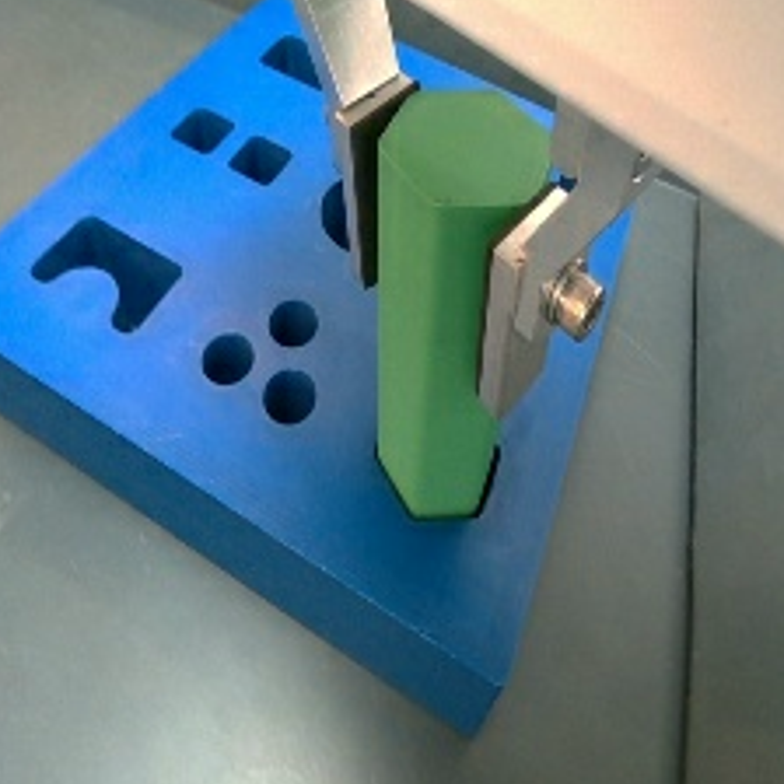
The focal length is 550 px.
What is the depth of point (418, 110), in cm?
12.8
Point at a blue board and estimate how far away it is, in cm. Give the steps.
Position in the image: (180, 316)
Edges: (92, 152), (523, 616)
Size in the image = sqrt((523 - 92)^2 + (616 - 152)^2) = 633 px
Physical size: about 23.5 cm
Depth = focal length * physical size / size in the image = 550 * 23.5 / 633 = 20.4 cm
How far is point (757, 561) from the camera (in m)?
0.216
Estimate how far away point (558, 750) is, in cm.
20.1
